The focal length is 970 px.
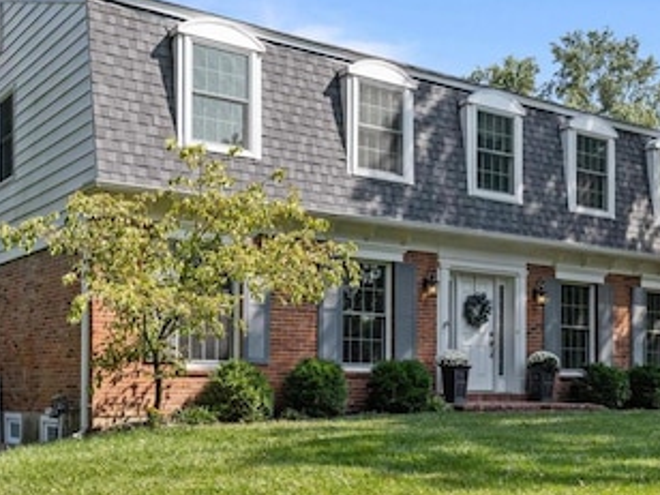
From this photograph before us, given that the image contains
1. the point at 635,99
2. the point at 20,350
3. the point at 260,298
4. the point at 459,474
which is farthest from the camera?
the point at 635,99

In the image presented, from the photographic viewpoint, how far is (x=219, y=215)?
10631mm

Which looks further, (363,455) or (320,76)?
(320,76)

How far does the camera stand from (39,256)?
12.7 meters

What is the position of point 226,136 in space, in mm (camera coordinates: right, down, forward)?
(-1316, -1408, 12377)

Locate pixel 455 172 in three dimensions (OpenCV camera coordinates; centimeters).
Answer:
(189, -112, 1457)

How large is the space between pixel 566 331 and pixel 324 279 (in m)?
6.07

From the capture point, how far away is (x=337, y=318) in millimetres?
13297

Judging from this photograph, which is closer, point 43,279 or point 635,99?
point 43,279

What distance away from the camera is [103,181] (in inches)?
436

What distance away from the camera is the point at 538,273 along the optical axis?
51.6 feet

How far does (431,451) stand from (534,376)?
24.8ft

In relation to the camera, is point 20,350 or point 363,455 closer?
point 363,455

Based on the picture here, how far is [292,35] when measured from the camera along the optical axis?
43.5ft

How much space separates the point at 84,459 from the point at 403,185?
6.88 meters

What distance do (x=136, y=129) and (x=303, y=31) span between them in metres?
3.53

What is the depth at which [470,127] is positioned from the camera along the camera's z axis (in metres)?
14.8

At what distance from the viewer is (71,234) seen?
33.6ft

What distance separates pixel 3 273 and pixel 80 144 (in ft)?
10.7

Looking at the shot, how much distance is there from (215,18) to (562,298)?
296 inches

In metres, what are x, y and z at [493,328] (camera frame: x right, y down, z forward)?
(2.63, 1.30, 15.36)

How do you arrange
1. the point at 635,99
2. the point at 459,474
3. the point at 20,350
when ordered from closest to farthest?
1. the point at 459,474
2. the point at 20,350
3. the point at 635,99

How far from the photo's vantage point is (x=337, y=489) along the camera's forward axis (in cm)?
665
